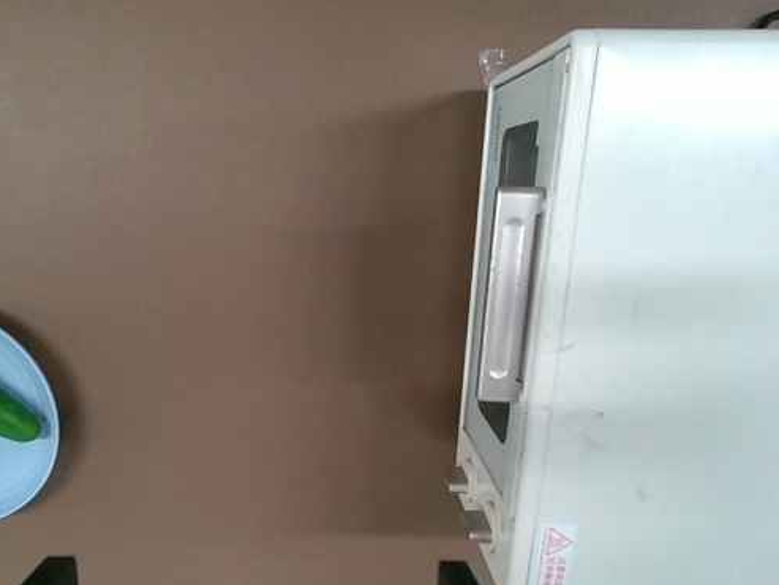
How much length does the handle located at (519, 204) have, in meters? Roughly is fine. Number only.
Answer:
0.13
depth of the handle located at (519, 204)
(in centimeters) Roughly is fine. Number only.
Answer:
36
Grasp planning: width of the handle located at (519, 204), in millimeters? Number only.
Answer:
24
